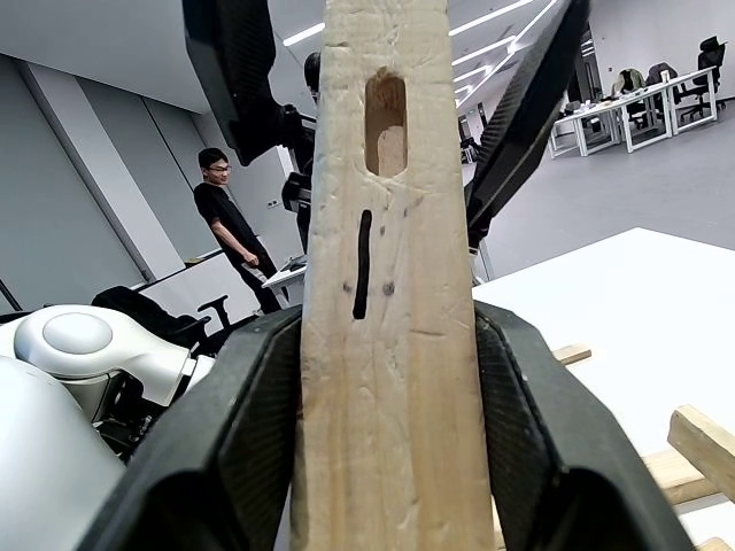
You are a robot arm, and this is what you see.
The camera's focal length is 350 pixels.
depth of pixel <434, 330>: 0.076 m
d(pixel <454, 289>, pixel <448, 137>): 0.040 m
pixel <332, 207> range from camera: 0.084 m
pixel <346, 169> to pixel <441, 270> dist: 0.034 m
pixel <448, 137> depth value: 0.088 m
